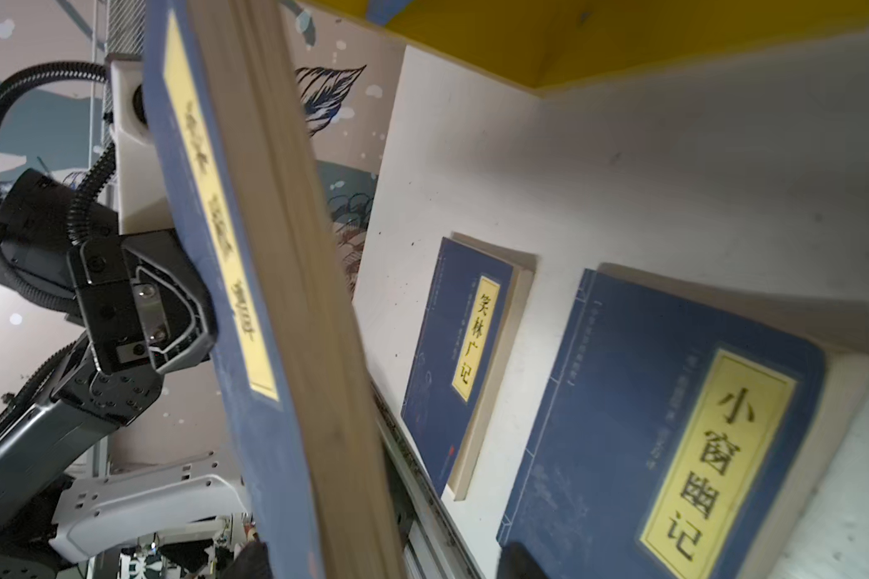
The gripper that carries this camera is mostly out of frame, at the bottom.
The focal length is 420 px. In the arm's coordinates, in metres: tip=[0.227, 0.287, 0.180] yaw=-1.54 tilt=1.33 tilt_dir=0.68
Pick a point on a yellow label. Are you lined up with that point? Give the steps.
Yellow label: pixel (745, 393)
Going straight down, the gripper lands at: (800, 541)
Offset right in the image ≈ 0.006 m (measured parallel to the ground, though from here the point appears left of the landing spot)
Offset up in the image ≈ 0.049 m
Image right, in the arm's axes = (cos(yaw), sin(yaw)) = (cos(-1.54), sin(-1.54)) = (0.031, -1.000)
Image up, in the arm's axes = (-sin(yaw), cos(yaw)) = (1.000, 0.031)
Move = offset right × image right + offset up × image up = 0.006 × (0.031, -1.000) + 0.049 × (1.000, 0.031) = (0.049, -0.004) m
Goal = tip + move = (0.227, 0.287) + (0.049, -0.004) = (0.276, 0.283) m
Length of the move = √(0.049² + (-0.004)²) = 0.049 m
Lined up (within 0.02 m)? 0.049 ≥ 0.02, so no
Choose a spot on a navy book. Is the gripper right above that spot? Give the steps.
Navy book: pixel (666, 450)
Going straight down, the gripper lands at: (800, 541)
Offset right in the image ≈ -0.034 m
Offset up in the image ≈ 0.034 m
Image right, in the arm's axes = (cos(yaw), sin(yaw)) = (cos(-1.54), sin(-1.54)) = (0.031, -1.000)
Image up, in the arm's axes = (-sin(yaw), cos(yaw)) = (1.000, 0.031)
Move = offset right × image right + offset up × image up = -0.034 × (0.031, -1.000) + 0.034 × (1.000, 0.031) = (0.033, 0.035) m
Goal = tip + move = (0.227, 0.287) + (0.033, 0.035) = (0.260, 0.322) m
Length of the move = √(0.033² + 0.035²) = 0.048 m
Lined up (within 0.02 m)? 0.048 ≥ 0.02, so no
